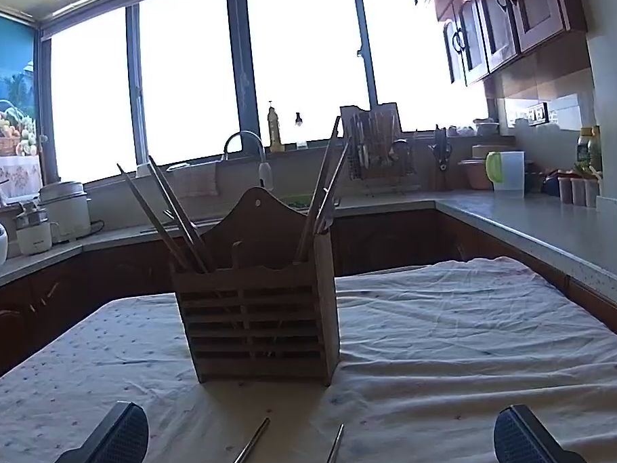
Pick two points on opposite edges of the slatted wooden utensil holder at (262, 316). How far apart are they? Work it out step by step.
Real span: about 19.0 cm
Opposite edges: (247, 191), (261, 378)
Span in pixels = sqrt((261 - 247)^2 + (378 - 191)^2) = 188 px
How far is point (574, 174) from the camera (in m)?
0.980
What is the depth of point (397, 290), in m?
0.619
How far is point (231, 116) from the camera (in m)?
2.095
